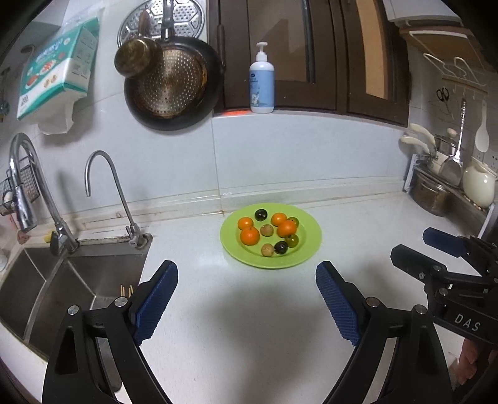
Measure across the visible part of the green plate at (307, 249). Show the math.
Physical size ≈ 21.5 cm
Edge pixels: (219, 236), (321, 236)
Size in pixels = 321 − 219 = 102 px
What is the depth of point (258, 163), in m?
0.468
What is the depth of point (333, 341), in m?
0.207
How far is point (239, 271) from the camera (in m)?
0.338
